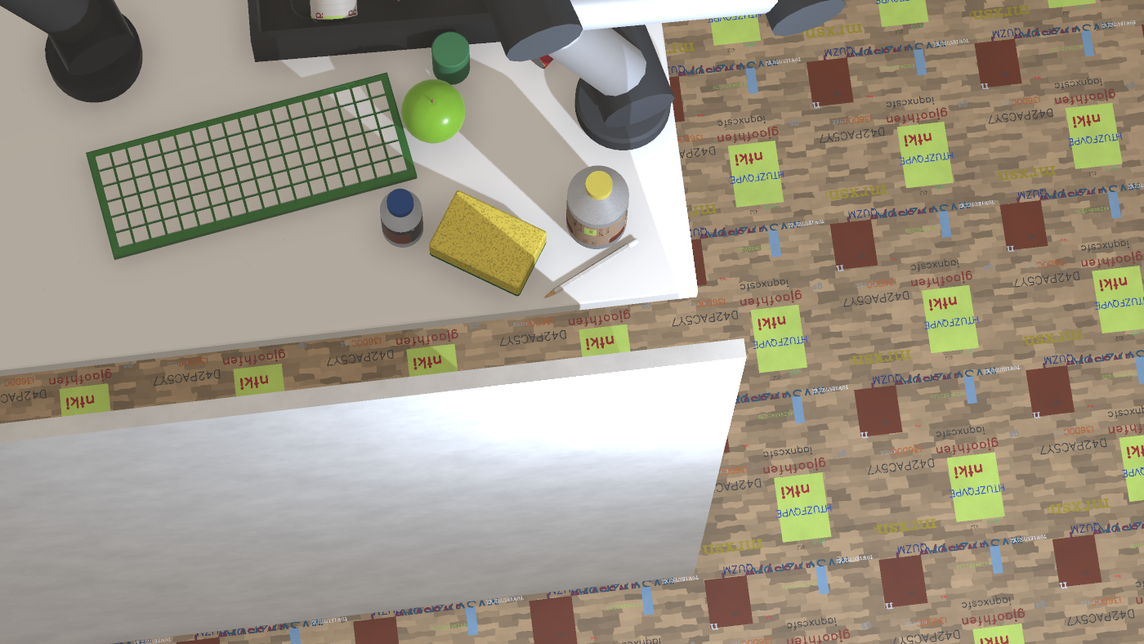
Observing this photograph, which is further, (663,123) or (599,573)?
(599,573)

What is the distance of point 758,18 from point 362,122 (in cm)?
106.4

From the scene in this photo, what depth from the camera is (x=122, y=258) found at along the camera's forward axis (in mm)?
4278

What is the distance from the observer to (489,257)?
4244mm

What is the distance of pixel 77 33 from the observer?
414.6cm

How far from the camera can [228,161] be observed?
14.080 feet

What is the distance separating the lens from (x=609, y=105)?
4.188 meters

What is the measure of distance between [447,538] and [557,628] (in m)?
0.459

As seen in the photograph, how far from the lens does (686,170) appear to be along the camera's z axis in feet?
16.948

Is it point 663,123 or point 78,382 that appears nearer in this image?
point 663,123

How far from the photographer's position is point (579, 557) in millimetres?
4807

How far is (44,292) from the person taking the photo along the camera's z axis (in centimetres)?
426.6

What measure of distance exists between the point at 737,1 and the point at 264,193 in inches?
25.58

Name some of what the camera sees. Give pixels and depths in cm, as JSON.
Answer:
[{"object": "keyboard", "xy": [251, 166], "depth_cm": 429.4}]

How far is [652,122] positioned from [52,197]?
693 millimetres

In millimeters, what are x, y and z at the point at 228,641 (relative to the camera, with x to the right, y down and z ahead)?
(-457, 425, 4989)

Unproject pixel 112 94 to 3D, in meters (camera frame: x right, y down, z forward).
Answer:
(-0.528, -0.262, 4.308)
